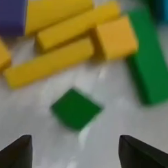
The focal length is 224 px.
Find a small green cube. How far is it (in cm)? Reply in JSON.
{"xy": [74, 108], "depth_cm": 18.9}
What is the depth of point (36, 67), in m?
0.175
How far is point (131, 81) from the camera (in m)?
0.213
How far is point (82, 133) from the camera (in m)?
0.202
